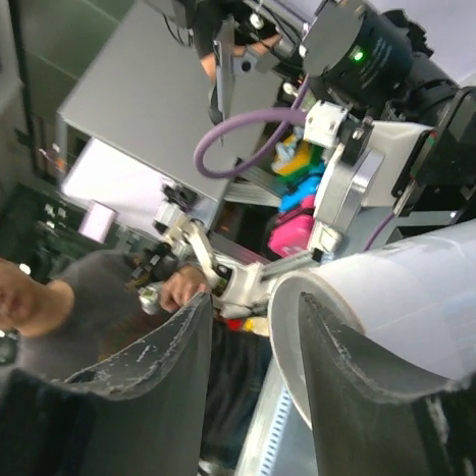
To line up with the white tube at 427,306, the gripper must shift right.
